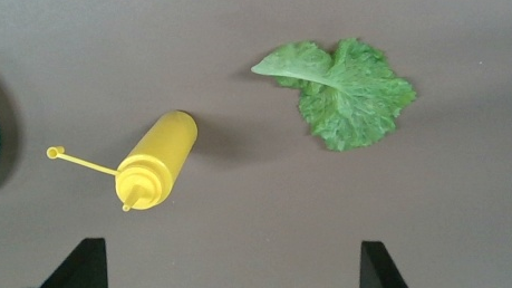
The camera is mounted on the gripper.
Turn this picture upside down. Is the yellow bottle @ (145, 175) then on the right or left of the leaf @ (354, 97)?
=> Right
Which would a vertical shutter slit moving right-to-left across the frame expose last, the yellow bottle @ (145, 175) or the leaf @ (354, 97)?
=> The yellow bottle
